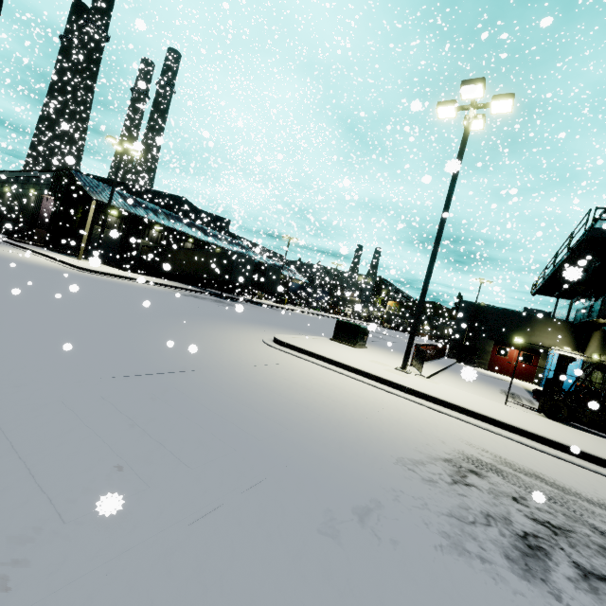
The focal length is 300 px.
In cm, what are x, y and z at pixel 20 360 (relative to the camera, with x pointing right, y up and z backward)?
(-408, -83, -437)

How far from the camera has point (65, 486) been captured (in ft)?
7.72

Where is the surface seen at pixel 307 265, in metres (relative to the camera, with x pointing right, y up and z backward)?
(1.00, 8.80, -71.31)

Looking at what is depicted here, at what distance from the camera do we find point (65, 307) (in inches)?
334

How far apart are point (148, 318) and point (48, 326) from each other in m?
3.55

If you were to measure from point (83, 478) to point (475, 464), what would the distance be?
5313 millimetres

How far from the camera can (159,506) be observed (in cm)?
240

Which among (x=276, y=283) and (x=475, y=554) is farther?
(x=276, y=283)

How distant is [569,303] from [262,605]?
36112mm

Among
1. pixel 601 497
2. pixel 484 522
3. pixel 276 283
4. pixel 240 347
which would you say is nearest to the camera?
pixel 484 522

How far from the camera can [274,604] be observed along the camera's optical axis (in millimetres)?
1879

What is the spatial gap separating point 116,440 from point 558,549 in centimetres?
475

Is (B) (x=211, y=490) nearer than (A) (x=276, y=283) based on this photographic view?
Yes

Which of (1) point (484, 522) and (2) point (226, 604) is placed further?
(1) point (484, 522)

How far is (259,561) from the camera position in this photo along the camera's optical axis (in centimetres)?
215

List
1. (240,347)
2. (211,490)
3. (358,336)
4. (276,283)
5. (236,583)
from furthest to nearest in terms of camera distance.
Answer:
(276,283)
(358,336)
(240,347)
(211,490)
(236,583)

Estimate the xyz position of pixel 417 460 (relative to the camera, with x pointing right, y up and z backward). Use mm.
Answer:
(1687, -2331, -4480)

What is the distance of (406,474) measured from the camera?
3967mm

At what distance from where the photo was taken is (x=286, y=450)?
3.77m

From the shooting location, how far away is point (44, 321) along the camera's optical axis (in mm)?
6578

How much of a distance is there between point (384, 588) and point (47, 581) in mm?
2139

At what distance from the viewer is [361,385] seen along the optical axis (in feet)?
27.2

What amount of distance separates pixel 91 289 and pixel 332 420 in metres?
12.7
